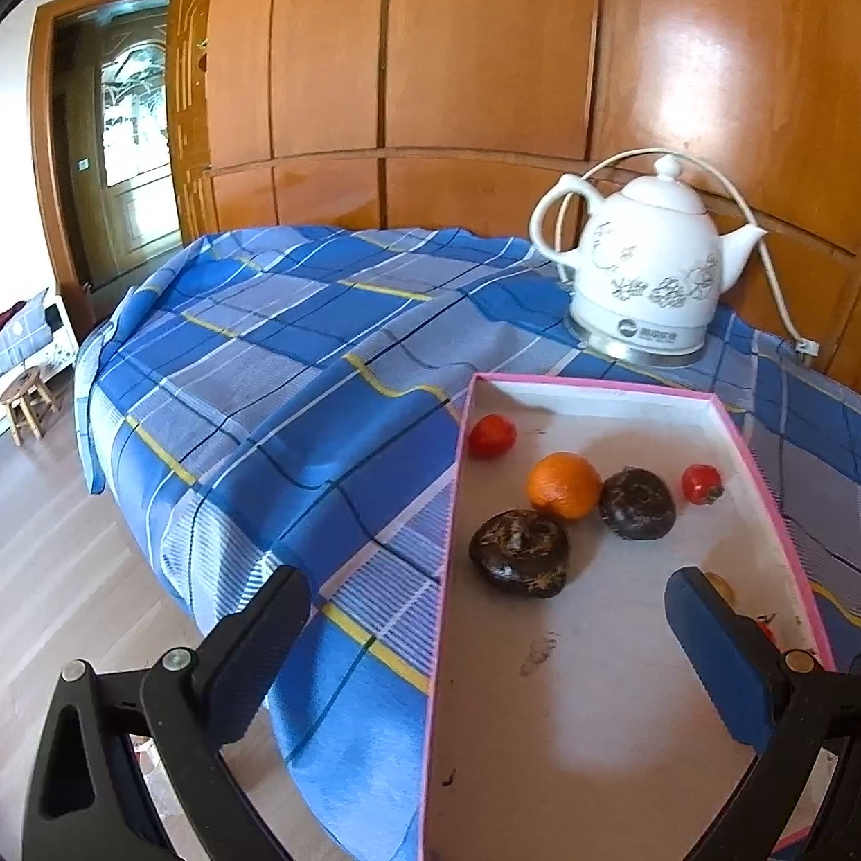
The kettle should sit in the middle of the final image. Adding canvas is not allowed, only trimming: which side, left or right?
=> left
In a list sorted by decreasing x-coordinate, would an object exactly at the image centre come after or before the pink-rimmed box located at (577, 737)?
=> after
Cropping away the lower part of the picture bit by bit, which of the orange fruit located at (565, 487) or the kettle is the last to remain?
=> the kettle
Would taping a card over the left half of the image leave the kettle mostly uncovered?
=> yes
